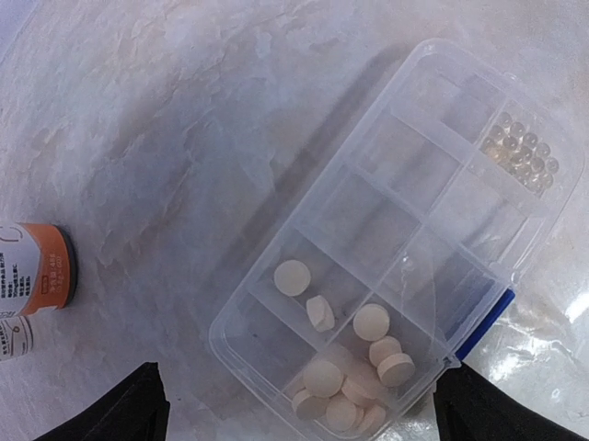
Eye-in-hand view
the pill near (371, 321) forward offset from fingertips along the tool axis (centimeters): 2.0
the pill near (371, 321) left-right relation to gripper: right
